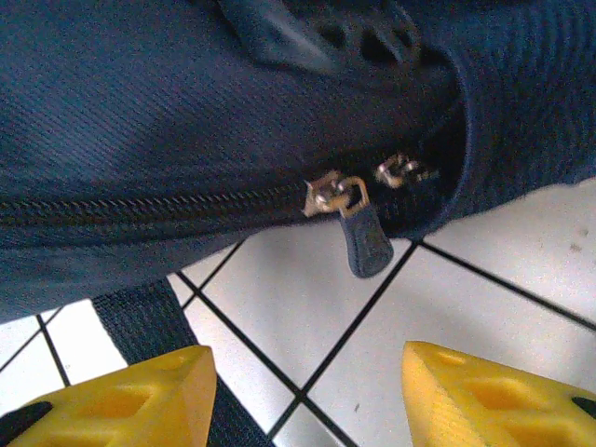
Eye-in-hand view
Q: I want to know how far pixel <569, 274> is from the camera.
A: 6.4 inches from the camera.
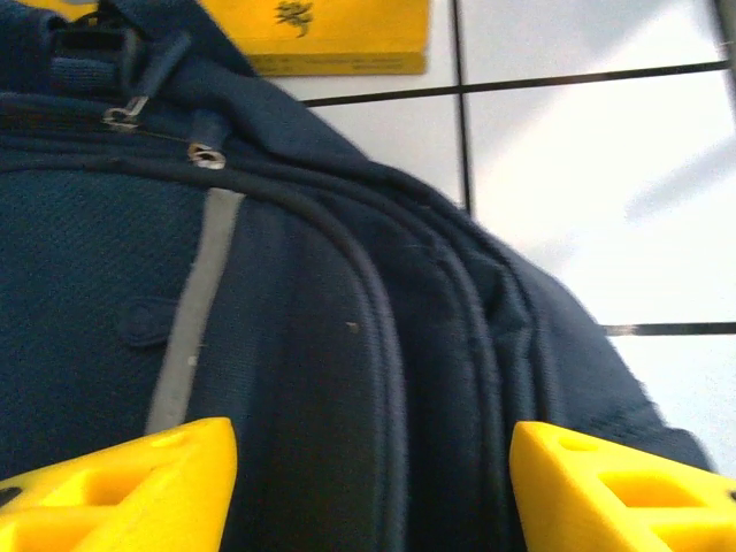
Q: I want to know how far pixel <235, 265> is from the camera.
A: 4.4 inches from the camera.
